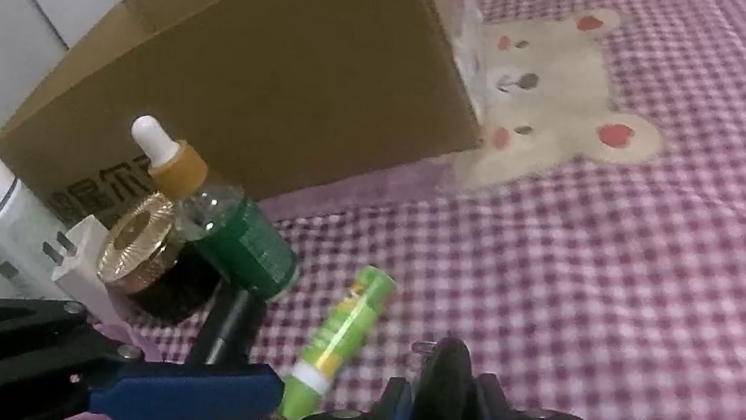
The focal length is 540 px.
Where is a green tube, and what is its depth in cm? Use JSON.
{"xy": [344, 336], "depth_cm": 18.8}
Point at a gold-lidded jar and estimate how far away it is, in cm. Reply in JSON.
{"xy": [142, 249], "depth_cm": 21.7}
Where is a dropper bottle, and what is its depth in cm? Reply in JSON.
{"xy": [211, 209], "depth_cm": 19.2}
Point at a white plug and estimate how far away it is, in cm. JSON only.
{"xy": [80, 268], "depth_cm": 23.2}
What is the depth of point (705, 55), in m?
0.237
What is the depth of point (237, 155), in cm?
25.4
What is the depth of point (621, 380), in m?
0.155
